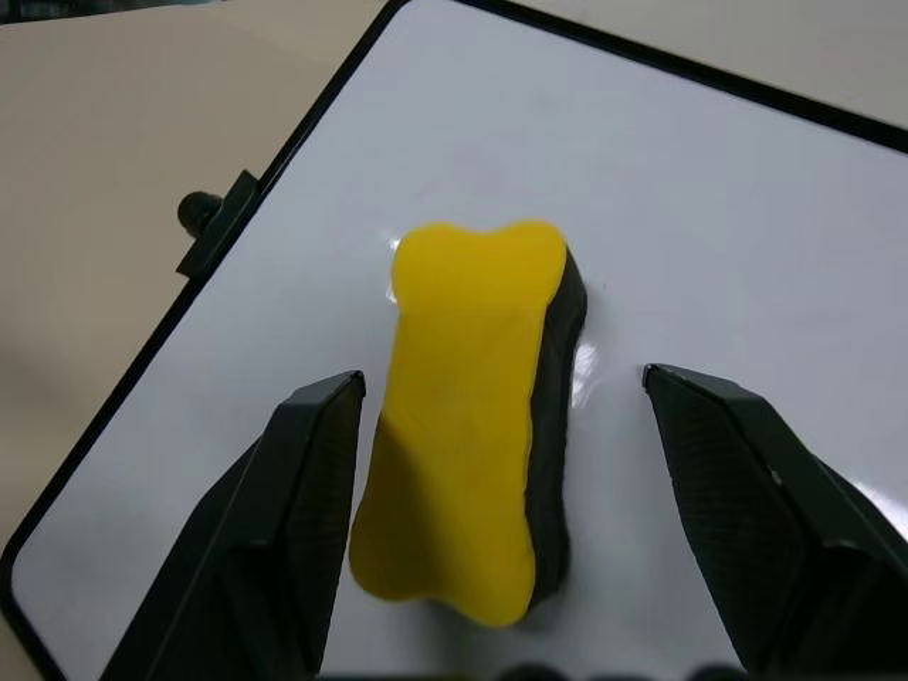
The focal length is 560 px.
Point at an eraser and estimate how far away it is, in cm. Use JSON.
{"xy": [468, 470], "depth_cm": 9.6}
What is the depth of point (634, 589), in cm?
10.1
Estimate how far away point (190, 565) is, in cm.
6.1
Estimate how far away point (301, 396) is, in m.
0.092
